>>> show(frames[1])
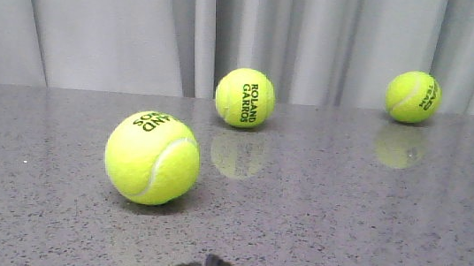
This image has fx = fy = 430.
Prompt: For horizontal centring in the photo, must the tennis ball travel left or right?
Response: right

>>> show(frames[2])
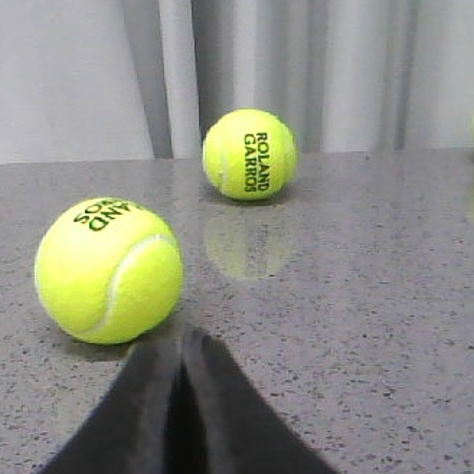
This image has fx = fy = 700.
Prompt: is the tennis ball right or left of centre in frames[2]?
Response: left

